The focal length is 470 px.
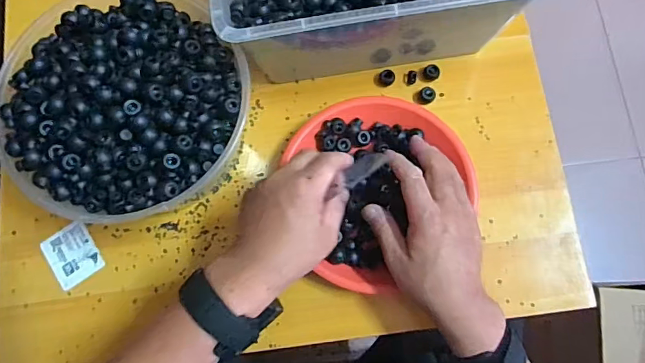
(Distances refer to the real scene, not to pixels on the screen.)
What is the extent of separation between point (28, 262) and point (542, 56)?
1.105 m

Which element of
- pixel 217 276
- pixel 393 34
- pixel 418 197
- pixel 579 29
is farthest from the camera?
pixel 579 29

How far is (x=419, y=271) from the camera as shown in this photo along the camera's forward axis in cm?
40.1

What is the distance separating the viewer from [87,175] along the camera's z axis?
403 mm

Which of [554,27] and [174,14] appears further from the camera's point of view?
[554,27]

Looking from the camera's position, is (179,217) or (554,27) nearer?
(179,217)

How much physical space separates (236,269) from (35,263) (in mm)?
265

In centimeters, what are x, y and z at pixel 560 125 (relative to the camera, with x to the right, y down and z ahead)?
(56.5, -13.2, 111.5)

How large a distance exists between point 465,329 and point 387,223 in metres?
0.112

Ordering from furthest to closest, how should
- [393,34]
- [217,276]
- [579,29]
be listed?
1. [579,29]
2. [393,34]
3. [217,276]

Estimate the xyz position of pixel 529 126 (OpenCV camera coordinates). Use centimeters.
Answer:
(22.2, -5.9, 50.3)

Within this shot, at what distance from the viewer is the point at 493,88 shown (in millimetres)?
513

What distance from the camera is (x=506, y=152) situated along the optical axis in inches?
19.68

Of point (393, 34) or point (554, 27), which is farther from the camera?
point (554, 27)

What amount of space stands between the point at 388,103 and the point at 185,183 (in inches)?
8.68

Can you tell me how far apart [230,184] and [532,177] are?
1.046 feet

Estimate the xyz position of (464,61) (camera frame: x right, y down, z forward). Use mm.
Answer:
(156, -132, 518)

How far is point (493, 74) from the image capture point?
51.4cm

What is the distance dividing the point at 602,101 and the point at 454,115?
722mm

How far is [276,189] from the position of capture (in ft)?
1.269

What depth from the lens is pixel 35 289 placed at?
0.481 m

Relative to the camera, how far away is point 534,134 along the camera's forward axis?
50.3cm

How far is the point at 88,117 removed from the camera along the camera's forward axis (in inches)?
16.07
